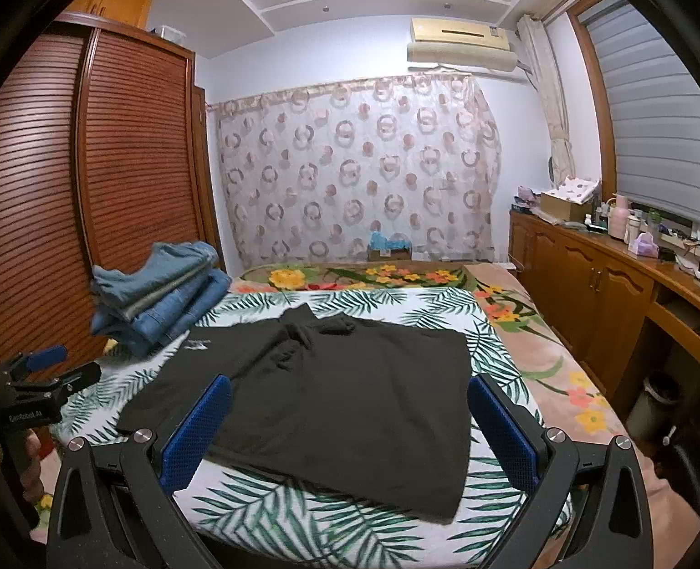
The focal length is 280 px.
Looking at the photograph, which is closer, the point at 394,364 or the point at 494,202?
the point at 394,364

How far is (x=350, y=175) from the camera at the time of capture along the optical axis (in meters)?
1.992

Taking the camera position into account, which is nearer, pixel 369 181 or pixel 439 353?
pixel 439 353

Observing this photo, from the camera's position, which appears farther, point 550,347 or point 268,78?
point 268,78

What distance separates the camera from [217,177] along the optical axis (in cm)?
211.4

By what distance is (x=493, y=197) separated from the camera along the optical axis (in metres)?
1.821

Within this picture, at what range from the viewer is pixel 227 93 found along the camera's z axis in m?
1.865

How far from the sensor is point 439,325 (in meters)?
0.373

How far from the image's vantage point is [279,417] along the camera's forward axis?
0.230 metres

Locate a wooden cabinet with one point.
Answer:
[602,294]

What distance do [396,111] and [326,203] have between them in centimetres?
87.6

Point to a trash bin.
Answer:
(656, 404)

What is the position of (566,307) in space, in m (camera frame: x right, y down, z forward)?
(1.122, 0.105, 1.172)

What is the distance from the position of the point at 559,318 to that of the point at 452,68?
1.839 metres

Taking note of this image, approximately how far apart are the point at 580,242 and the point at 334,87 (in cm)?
188.8

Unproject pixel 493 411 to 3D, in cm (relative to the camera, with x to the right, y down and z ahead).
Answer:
(5.1, 4.5, 8.6)

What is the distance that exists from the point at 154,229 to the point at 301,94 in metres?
1.536

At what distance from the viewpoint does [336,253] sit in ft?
7.228

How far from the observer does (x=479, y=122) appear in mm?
1664
